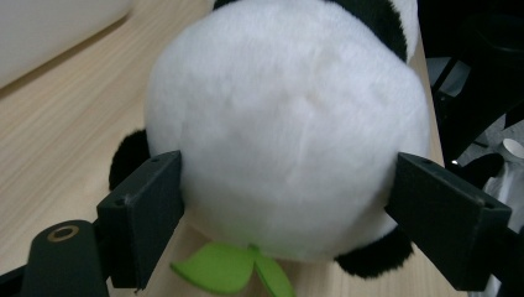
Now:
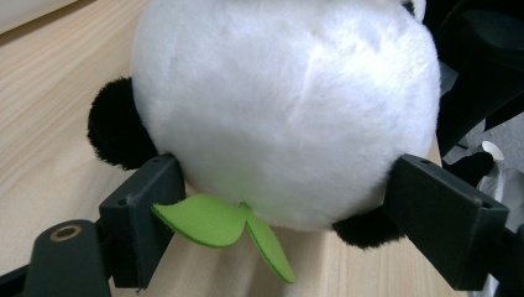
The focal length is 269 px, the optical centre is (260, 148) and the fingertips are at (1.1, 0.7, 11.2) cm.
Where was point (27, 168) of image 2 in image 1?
[63, 187]
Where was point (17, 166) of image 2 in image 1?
[55, 185]
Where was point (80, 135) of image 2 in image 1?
[106, 157]
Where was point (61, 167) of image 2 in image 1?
[90, 185]
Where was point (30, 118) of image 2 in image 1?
[63, 141]
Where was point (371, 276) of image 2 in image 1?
[372, 296]
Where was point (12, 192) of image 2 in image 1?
[52, 208]
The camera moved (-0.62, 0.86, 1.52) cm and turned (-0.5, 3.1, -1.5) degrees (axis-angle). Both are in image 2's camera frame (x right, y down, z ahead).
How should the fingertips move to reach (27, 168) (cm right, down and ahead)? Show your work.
Same point in image 1: (63, 187)
Lens distortion: small
With the camera's turn undone = (63, 187) rotated by (0.5, -3.1, 1.5) degrees = (39, 181)
Shift in y = 181 − 168 = 13 px
Pixels from centre = 181 − 148 = 33 px
Depth = (focal length × move down − pixels from centre × move ahead) / shift = (269 × 0.86 − 33 × 1.52) / 13 = (231.34 − 50.16) / 13 = 181.18 / 13 = 13.9 cm
Right of the camera ≈ -12.2 cm
Down from the camera ≈ 1.1 cm
From the fingertips = (right, down, depth) − fingertips = (-12.2, 1.1, 13.9) − (1.1, 0.7, 11.2) = (-13.3, 0.4, 2.7) cm
Between the fingers? no
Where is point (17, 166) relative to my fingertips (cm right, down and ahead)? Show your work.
Same point in image 1: (55, 185)
Lens distortion: small
With the camera's turn undone = (55, 185) rotated by (0.5, -3.1, 1.5) degrees = (30, 178)
Shift in x = 30 − 17 = 13 px
Pixels from centre = 30 − 260 = -230 px
Depth = (focal length × move right − pixels from centre × move ahead) / shift = (269 × (-0.62) − (-230) × 1.52) / 13 = (-166.78 − (-349.6)) / 13 = 182.82 / 13 = 14.1 cm
Right of the camera ≈ -12.9 cm
Down from the camera ≈ 1.0 cm
From the fingertips = (right, down, depth) − fingertips = (-12.9, 1.0, 14.1) − (1.1, 0.7, 11.2) = (-14.0, 0.3, 2.9) cm
Between the fingers? no
